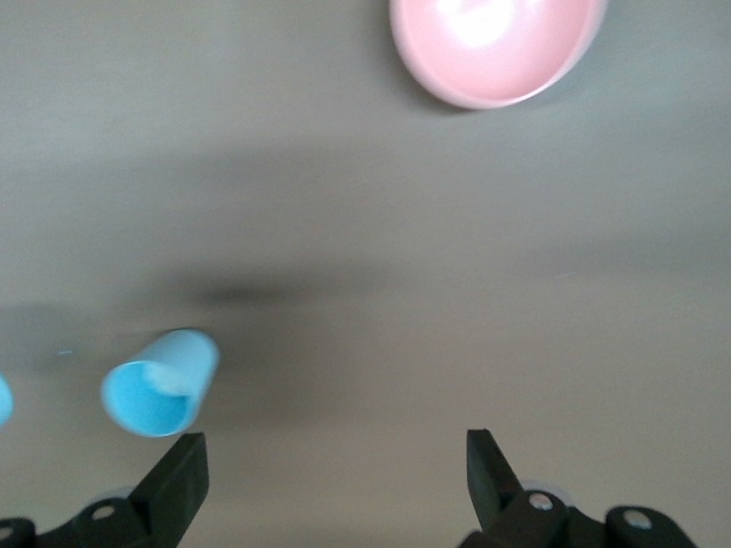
Need depth of the point near (161, 389) from the camera. I need it in m. Return JSON.
=> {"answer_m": 0.416}
What's the z-distance of the spot at (342, 335) from the camera (m)? Return JSON.
=> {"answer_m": 0.438}
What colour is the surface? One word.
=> Grey
Is the spot at (612, 69) further back in the scene than the spot at (689, 430)? Return JSON.
=> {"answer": false}
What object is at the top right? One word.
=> Bowl
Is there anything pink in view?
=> Yes, at the top.
